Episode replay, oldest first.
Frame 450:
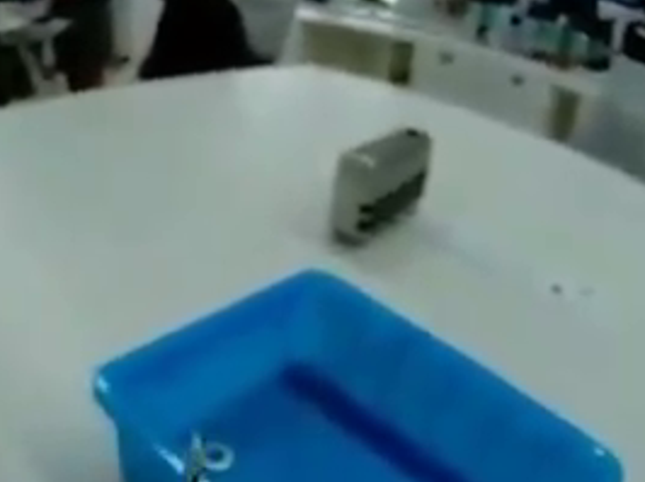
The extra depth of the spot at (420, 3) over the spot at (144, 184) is 514 cm.
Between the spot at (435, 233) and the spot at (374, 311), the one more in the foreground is the spot at (374, 311).
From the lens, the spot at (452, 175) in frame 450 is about 57 cm away.
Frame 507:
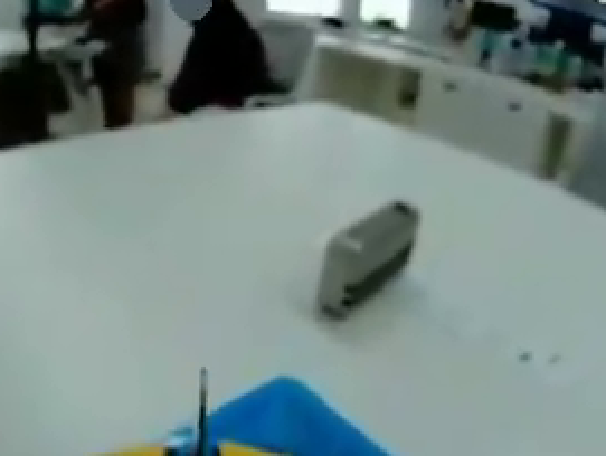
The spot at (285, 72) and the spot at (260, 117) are 127 cm apart.
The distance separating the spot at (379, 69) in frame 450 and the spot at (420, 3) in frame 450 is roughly 280 cm.
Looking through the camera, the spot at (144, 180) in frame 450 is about 43 cm away.
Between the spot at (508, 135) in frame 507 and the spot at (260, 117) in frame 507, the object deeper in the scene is the spot at (508, 135) in frame 507.
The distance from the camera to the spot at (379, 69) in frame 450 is 341 cm.
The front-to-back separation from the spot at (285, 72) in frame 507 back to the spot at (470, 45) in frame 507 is 237 cm.
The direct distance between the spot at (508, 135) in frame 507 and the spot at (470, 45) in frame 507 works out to 275 cm.
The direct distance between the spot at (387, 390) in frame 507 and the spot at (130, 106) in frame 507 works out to 244 cm.
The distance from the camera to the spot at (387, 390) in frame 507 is 31 cm.
